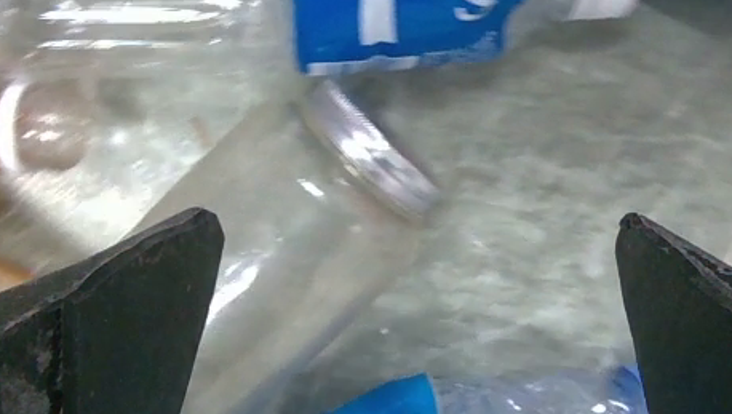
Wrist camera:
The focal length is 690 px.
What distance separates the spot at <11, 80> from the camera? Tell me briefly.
Depth: 214 mm.
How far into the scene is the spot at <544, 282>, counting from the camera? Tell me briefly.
Its depth is about 278 mm.
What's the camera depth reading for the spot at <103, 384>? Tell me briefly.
I'd say 106 mm.
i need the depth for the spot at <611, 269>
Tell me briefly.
Approximately 277 mm.
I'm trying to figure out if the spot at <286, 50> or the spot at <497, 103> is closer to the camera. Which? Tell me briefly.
It's the spot at <286, 50>.
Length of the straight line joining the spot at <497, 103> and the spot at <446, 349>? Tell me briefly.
Just about 102 mm.
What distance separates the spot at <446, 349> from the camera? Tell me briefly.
Around 286 mm.
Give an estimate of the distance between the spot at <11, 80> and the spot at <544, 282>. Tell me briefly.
Estimated: 201 mm.
